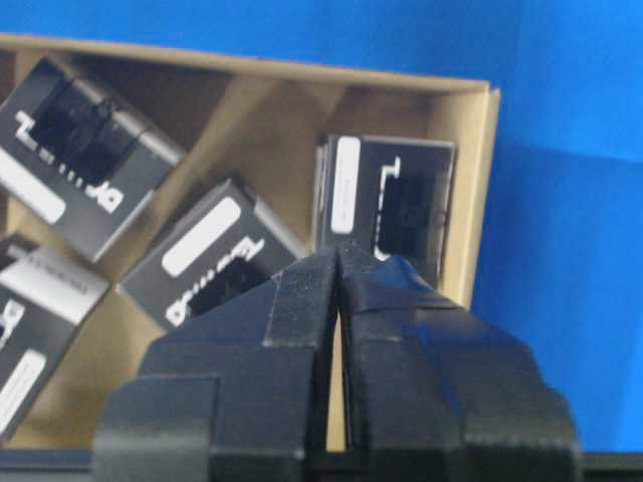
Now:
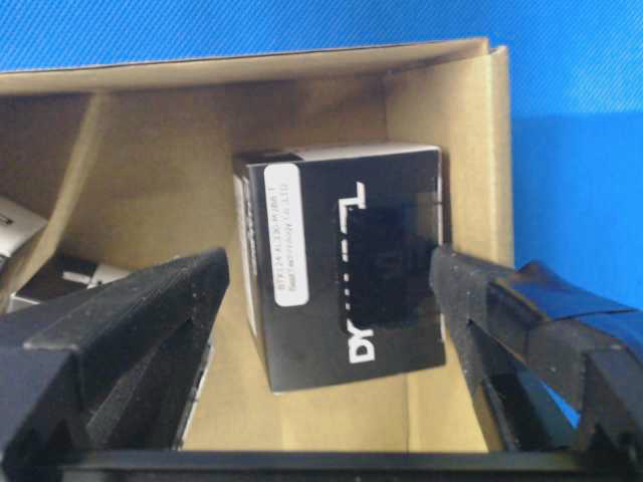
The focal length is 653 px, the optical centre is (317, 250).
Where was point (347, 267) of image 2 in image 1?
[380, 213]
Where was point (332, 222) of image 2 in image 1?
[375, 181]
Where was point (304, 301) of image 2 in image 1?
[350, 229]
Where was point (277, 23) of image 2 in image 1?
[366, 48]
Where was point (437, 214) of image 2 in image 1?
[446, 188]
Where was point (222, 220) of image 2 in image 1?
[304, 175]
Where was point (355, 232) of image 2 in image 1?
[389, 191]
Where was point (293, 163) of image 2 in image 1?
[358, 138]
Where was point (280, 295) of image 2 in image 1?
[335, 223]
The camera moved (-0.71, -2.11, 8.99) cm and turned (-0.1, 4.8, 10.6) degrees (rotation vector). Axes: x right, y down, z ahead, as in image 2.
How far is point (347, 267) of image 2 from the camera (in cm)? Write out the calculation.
Same point in image 1: (380, 213)
Lens distortion: small
Without the rotation = (380, 213) rotated by (0.1, -4.8, -10.6) degrees = (317, 206)
Disparity in y = 206 - 267 = -61 px
Pixels from centre = 206 - 250 = -44 px
Depth = (focal length * move down - pixels from centre * move ahead) / disparity = (653 * (-2.11) - (-44) * 8.99) / (-61) = (-1377.83 - (-395.56)) / (-61) = -982.27 / (-61) = 16.1 cm
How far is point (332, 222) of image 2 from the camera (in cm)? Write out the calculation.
Same point in image 1: (375, 181)
Lens distortion: small
Without the rotation = (375, 181) rotated by (0.1, -4.8, -10.6) degrees = (307, 176)
Disparity in y = 176 - 222 = -46 px
Pixels from centre = 176 - 250 = -74 px
Depth = (focal length * move down - pixels from centre * move ahead) / disparity = (653 * (-2.11) - (-74) * 8.99) / (-46) = (-1377.83 - (-665.26)) / (-46) = -712.57 / (-46) = 15.5 cm
